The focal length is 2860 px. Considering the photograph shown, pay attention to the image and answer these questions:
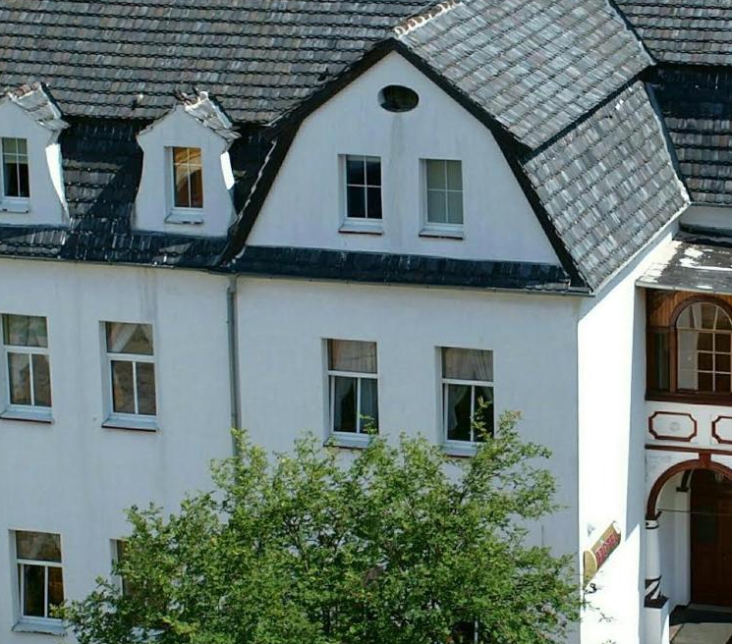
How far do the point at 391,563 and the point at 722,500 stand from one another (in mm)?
12870

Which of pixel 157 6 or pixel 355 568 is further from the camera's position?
pixel 157 6

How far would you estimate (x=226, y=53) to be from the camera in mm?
50007

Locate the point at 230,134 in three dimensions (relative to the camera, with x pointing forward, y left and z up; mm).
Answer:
(48687, 2305, 3199)

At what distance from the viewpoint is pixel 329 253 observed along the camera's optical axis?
48042 mm

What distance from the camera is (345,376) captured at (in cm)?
4884

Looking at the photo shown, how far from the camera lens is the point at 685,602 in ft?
176

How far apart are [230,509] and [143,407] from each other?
294 inches

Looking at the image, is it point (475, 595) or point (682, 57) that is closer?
point (475, 595)

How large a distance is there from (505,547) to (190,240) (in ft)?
31.9

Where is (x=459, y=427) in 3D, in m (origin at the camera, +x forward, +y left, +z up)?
(48.33, -1.58, -1.78)

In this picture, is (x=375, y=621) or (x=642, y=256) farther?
(x=642, y=256)

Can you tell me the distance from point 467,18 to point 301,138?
356cm

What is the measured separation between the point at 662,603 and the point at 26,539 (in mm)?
11604

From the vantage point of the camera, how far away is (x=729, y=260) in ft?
166

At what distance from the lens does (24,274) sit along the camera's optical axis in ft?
165

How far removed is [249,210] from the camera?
4837 cm

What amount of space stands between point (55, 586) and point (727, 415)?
1246cm

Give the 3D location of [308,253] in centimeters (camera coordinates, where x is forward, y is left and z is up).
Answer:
(4820, 98, 115)

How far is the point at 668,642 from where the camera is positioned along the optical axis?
172ft

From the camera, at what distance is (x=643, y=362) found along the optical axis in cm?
5043
